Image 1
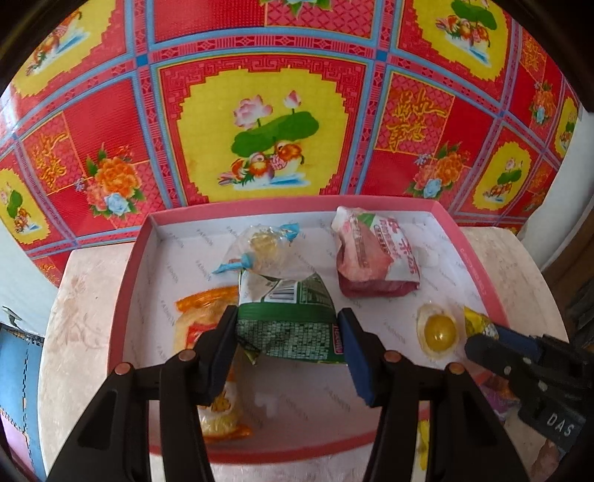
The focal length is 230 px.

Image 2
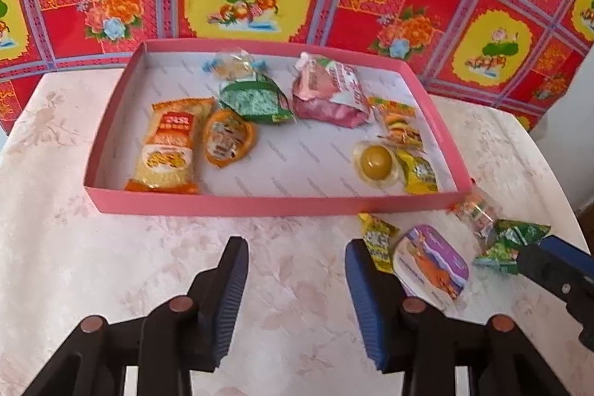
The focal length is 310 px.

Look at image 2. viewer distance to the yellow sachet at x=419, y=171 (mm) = 232
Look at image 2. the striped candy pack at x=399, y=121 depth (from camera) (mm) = 260
